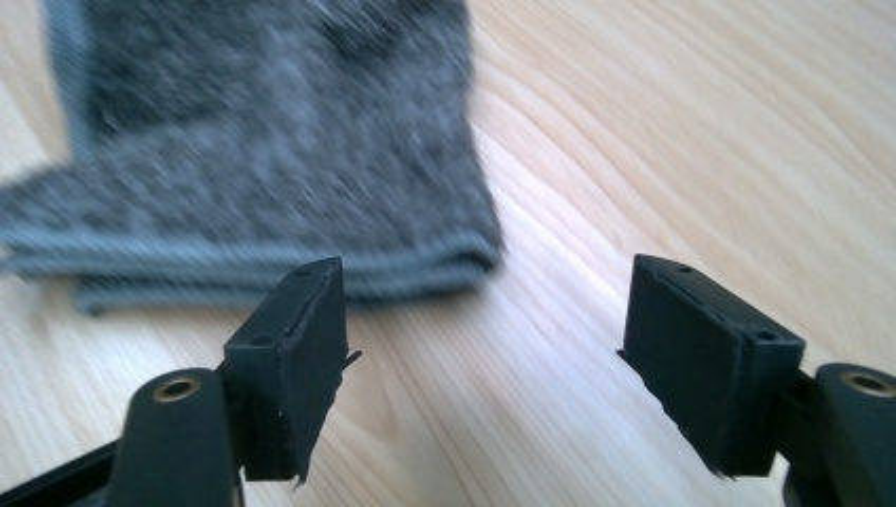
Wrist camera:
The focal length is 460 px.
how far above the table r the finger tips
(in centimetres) I'd estimate 4.0 cm.
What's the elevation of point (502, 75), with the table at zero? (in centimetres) It's 0.0 cm up.
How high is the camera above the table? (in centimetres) The camera is at 14.2 cm.
